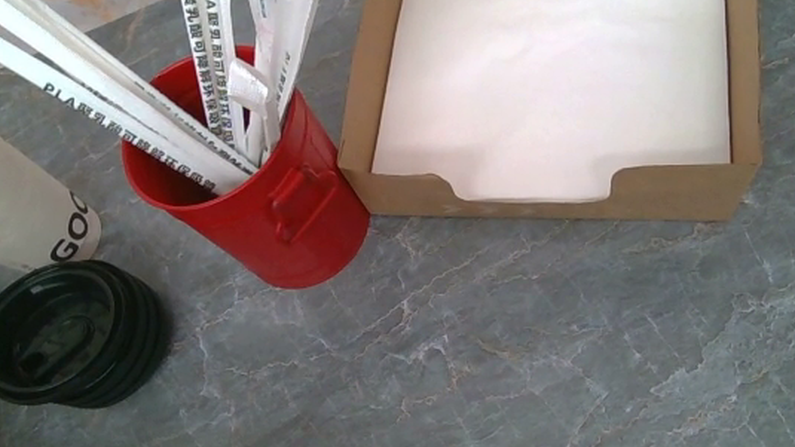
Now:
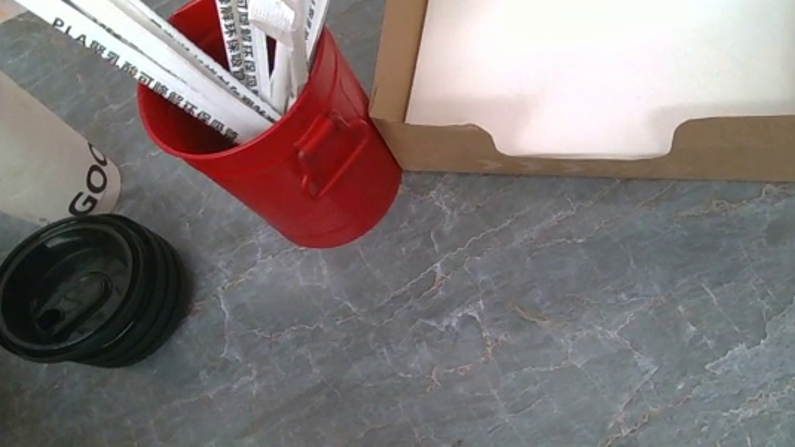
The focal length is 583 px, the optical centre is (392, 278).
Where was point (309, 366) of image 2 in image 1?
[286, 400]
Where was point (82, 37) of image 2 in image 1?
[71, 100]
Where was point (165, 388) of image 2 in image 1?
[145, 427]
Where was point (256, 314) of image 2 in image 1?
[233, 352]
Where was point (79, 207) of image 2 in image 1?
[61, 253]
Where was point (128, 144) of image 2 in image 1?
[108, 192]
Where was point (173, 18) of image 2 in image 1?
[155, 80]
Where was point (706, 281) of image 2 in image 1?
[648, 312]
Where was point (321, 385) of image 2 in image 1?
[297, 419]
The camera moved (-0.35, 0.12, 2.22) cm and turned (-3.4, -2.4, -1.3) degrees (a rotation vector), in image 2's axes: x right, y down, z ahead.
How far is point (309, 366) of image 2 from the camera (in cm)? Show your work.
In image 1: (286, 400)
Lens distortion: small
With the camera's turn undone = (286, 400) rotated by (3.4, 2.4, 1.3) degrees = (310, 361)
Disparity in y = 361 - 366 = -5 px, too small to triangulate
Depth ≈ 32.8 cm
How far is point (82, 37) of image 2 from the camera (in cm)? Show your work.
In image 1: (71, 100)
Lens distortion: small
With the camera's turn undone = (71, 100) rotated by (3.4, 2.4, 1.3) degrees = (100, 59)
Disparity in y = 59 - 37 = 22 px
Pixels from centre = 59 - 278 = -219 px
Depth = (focal length × move down - pixels from centre × move ahead) / disparity = (583 × 0.12 - (-219) × 2.22) / 22 = (69.96 - (-486.18)) / 22 = 556.14 / 22 = 25.3 cm
